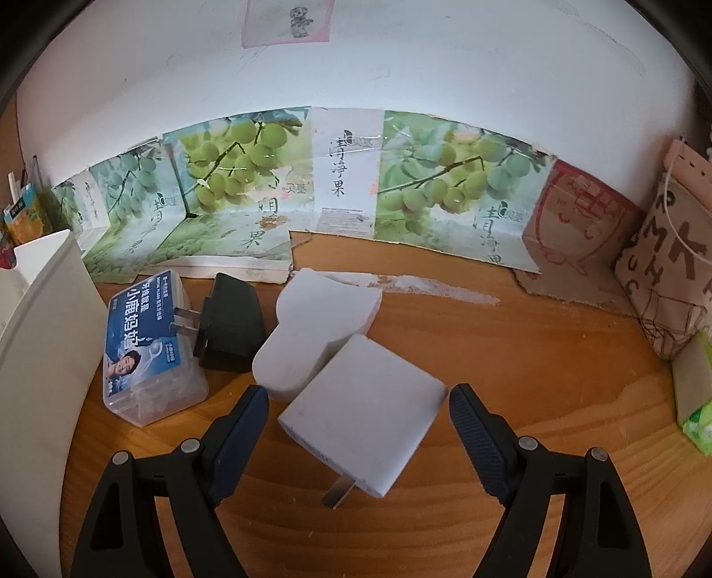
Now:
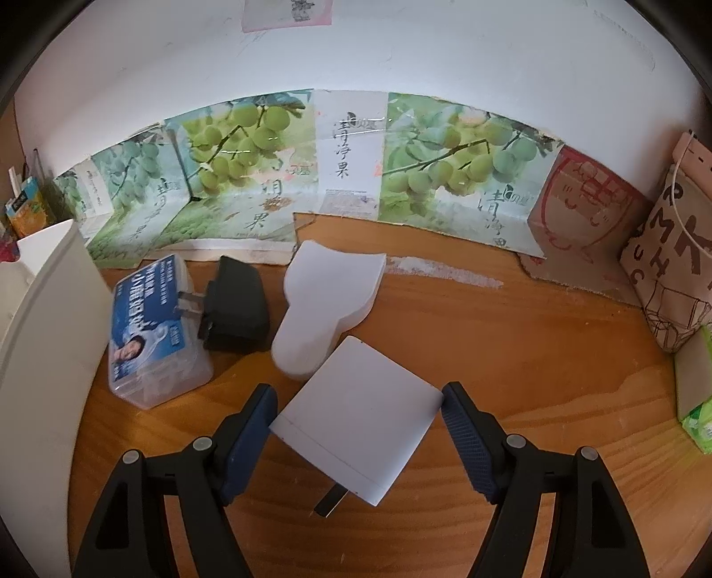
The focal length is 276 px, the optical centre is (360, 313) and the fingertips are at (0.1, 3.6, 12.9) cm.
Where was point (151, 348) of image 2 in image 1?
[146, 364]
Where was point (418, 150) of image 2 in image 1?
[413, 168]
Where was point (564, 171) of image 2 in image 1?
[558, 186]
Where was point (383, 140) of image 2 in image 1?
[379, 158]
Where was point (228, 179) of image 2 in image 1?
[225, 196]
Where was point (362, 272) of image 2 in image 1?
[359, 292]
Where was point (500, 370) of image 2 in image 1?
[500, 385]
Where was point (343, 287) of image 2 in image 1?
[337, 308]
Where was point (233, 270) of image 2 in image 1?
[229, 288]
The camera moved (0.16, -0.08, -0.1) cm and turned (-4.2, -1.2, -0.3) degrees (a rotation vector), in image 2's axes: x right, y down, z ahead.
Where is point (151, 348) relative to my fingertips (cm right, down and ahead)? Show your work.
Same point in image 1: (146, 364)
Lens distortion: too large to triangulate
Estimated depth: about 10.8 cm
Right of the camera: about -10.4 cm
Down from the camera: about 1.7 cm
From the fingertips = (right, down, depth) - fingertips = (-10.4, 1.7, 10.8) - (0.1, 3.6, 12.9) = (-10.5, -1.9, -2.1) cm
Is that point where the fingertips would close? no
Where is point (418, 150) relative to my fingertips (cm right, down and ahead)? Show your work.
Same point in image 1: (413, 168)
Lens distortion: too large to triangulate
Estimated depth: about 19.8 cm
Right of the camera: about 4.9 cm
Down from the camera: about -13.7 cm
From the fingertips = (right, down, depth) - fingertips = (4.9, -13.7, 19.8) - (0.1, 3.6, 12.9) = (4.8, -17.3, 6.9) cm
Is that point where the fingertips would close? no
